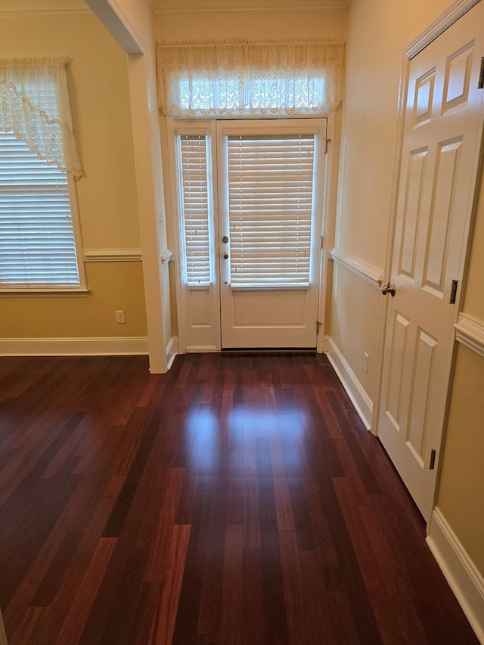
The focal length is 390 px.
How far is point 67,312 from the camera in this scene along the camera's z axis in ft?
12.0

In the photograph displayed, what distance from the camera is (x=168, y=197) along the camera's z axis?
3389 millimetres

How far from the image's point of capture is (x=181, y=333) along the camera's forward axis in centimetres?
374

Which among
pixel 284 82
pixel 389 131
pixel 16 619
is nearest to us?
pixel 16 619

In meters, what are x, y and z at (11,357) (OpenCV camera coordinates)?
(-2.20, 0.33, 3.71)

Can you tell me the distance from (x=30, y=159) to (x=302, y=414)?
3.06 meters

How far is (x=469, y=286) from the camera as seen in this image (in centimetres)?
137

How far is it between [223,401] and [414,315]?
5.01ft

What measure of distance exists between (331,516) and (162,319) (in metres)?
2.06

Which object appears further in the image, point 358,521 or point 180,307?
point 180,307

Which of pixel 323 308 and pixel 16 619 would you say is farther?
pixel 323 308

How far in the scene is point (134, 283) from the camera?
3588mm

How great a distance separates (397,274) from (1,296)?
3.44 meters

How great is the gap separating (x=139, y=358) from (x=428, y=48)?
3.08m

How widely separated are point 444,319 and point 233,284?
2.30m

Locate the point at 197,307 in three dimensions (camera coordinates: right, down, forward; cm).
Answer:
(-42, -14, 371)

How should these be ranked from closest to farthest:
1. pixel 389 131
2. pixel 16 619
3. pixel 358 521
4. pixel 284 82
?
pixel 16 619 < pixel 358 521 < pixel 389 131 < pixel 284 82

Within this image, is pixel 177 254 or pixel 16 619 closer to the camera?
pixel 16 619

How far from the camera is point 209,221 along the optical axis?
350 cm

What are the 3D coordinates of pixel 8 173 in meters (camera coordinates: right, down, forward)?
(-2.00, -1.28, 3.33)

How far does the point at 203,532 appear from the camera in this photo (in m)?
1.69

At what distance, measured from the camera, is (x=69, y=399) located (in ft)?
9.53

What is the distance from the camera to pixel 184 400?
2877 mm
